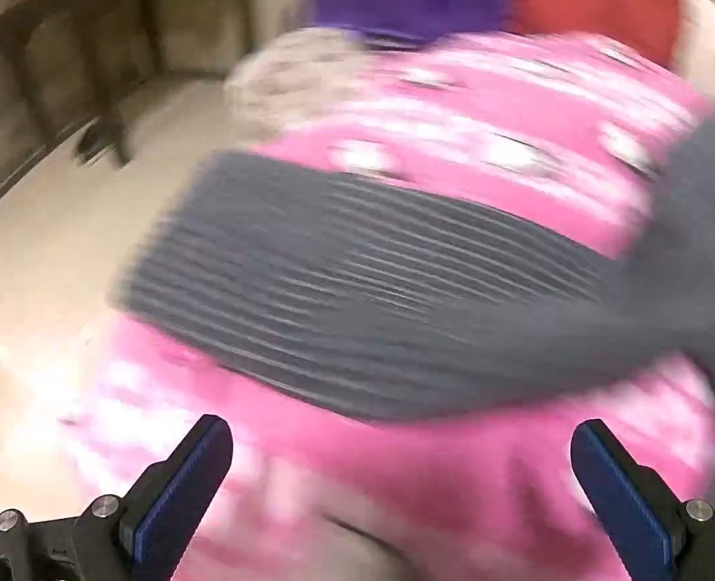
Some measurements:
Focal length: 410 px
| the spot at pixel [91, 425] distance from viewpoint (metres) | 0.167 |
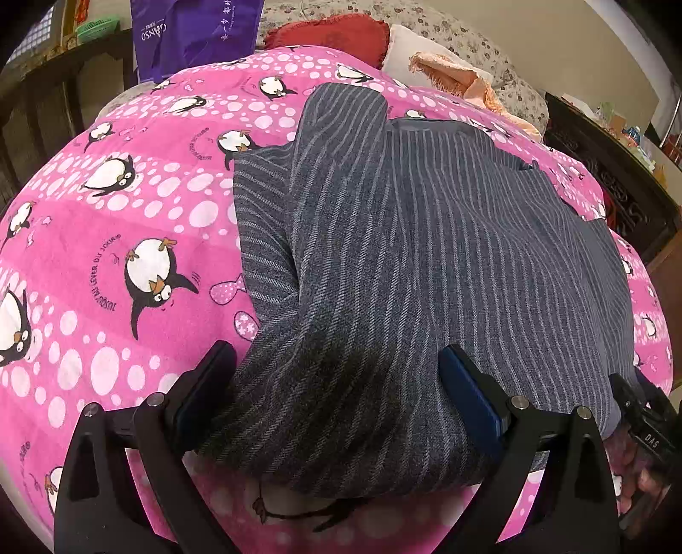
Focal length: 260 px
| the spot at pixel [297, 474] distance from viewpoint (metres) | 0.073 |
